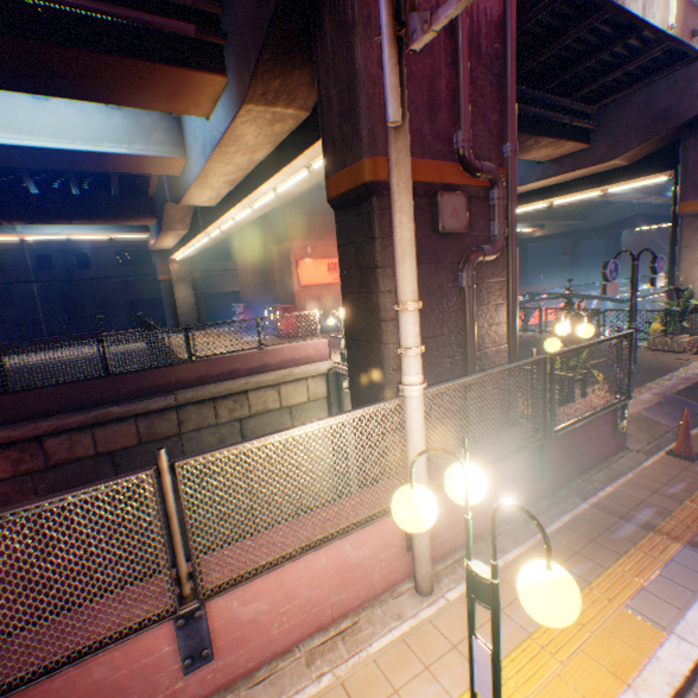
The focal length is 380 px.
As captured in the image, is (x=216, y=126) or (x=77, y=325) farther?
(x=77, y=325)

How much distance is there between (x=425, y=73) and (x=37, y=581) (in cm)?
1616

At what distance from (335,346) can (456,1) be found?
17057 mm

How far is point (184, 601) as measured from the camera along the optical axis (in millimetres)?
3039

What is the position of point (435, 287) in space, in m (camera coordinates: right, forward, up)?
(1.38, 6.09, 0.99)

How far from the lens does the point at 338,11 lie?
5231mm

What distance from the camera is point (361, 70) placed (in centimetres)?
511

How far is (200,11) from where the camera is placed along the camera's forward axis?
7.56 meters

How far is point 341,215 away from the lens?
6.27 metres

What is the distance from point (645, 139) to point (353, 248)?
1386 centimetres

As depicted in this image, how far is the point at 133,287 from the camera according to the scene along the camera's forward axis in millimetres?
40459

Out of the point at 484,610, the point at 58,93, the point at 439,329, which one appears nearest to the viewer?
the point at 484,610

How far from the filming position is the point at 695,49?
1128 cm

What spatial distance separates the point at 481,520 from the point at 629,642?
1.75 meters

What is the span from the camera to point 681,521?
4.95m

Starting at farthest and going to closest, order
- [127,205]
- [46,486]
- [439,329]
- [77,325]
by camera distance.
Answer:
[77,325], [127,205], [46,486], [439,329]

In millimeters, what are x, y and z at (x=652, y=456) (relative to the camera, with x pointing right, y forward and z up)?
(5260, 6598, -1855)

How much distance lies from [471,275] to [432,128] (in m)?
2.27

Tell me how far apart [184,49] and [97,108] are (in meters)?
5.70

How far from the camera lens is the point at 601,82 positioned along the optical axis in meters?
12.6

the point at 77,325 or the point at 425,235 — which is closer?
the point at 425,235

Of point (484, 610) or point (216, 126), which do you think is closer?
point (484, 610)

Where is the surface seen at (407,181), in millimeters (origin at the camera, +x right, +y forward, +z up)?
(526, 3383, 1505)
